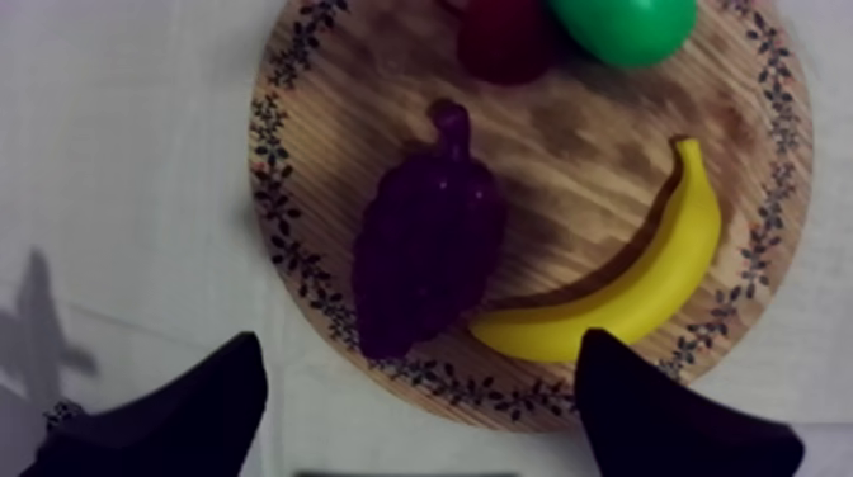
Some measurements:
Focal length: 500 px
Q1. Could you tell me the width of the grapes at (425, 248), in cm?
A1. Around 6.2 centimetres

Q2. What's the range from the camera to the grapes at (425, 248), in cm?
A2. Around 20.9 centimetres

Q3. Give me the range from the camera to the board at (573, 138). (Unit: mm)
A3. Around 235 millimetres

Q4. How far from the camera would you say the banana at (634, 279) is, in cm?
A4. Around 22.1 centimetres

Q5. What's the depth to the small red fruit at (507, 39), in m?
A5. Around 0.194 metres

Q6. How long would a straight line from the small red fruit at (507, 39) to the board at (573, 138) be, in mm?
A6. Around 66 millimetres

